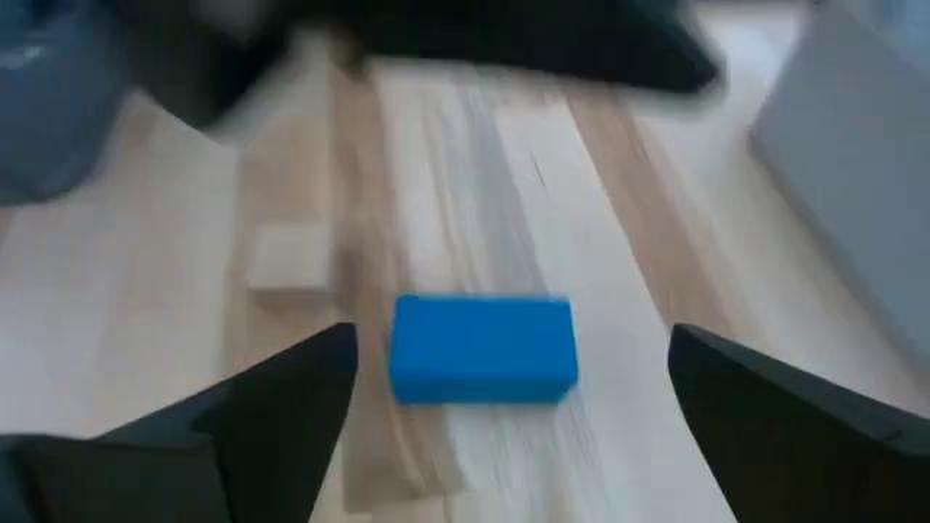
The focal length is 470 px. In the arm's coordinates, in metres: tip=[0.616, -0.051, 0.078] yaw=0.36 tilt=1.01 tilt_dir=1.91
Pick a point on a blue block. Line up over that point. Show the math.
Blue block: pixel (483, 349)
Going straight down, the gripper lands at: (493, 439)
Error right in the picture ≈ -0.005 m
Error up in the picture ≈ 0.019 m
Picture right, in the arm's axes = (cos(yaw), sin(yaw)) = (cos(0.36), sin(0.36)) = (0.936, 0.352)
Picture up, in the arm's axes = (-sin(yaw), cos(yaw)) = (-0.352, 0.936)
Move = error right · picture right + error up · picture up = -0.005 · (0.936, 0.352) + 0.019 · (-0.352, 0.936) = (-0.011, 0.016) m
Target = tip + move = (0.616, -0.051) + (-0.011, 0.016) = (0.605, -0.035) m
Length of the move = √((-0.011)² + 0.016²) = 0.019 m
Lined up before the move (within 0.02 m)? 0.019 < 0.02, so yes
